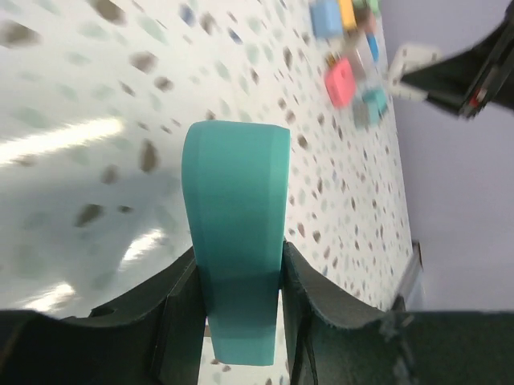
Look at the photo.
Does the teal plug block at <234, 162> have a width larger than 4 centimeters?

no

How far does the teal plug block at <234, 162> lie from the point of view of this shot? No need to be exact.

about 3 inches

